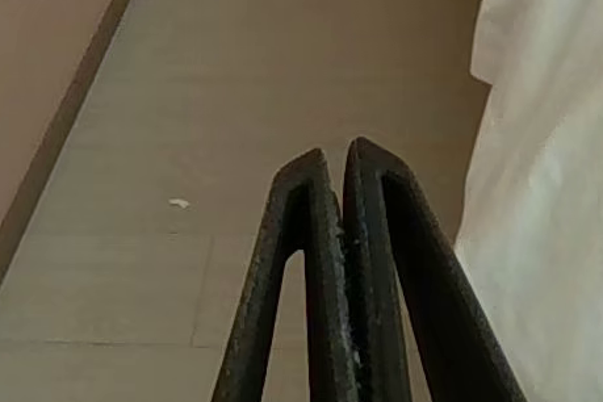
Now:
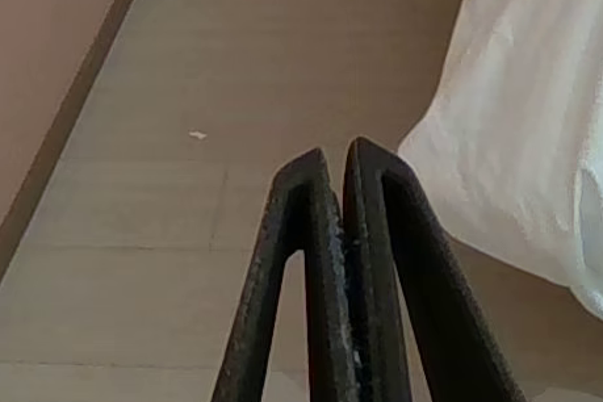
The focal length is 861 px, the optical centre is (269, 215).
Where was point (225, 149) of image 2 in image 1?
[210, 219]
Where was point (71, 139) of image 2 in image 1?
[39, 207]
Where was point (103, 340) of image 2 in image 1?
out of view
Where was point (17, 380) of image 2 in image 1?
out of view
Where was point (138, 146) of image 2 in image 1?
[113, 215]
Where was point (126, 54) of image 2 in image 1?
[103, 104]
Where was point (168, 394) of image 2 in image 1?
out of view
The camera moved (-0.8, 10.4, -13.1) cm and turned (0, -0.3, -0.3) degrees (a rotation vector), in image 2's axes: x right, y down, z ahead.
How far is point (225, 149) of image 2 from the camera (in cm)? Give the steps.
Match in image 1: (210, 219)
Lens distortion: small
With the camera's turn undone = (210, 219) rotated by (0, 0.3, 0.3) degrees = (215, 219)
Shift in y = 219 - 149 = 70 px
Pixels from centre = 219 - 215 = 4 px
Depth = (focal length * move down - pixels from centre * move ahead) / shift = (861 * 10.4 - 4 * (-13.1)) / 70 = (8954.4 - (-52.4)) / 70 = 9006.8 / 70 = 128.7 cm
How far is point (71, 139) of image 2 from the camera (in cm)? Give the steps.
Match in image 1: (39, 207)
Lens distortion: small
With the camera's turn undone = (39, 207) rotated by (0, 0.3, 0.3) degrees = (44, 206)
Shift in y = 206 - 139 = 67 px
Pixels from centre = 206 - 215 = -9 px
Depth = (focal length * move down - pixels from centre * move ahead) / shift = (861 * 10.4 - (-9) * (-13.1)) / 67 = (8954.4 - 117.9) / 67 = 8836.5 / 67 = 131.9 cm
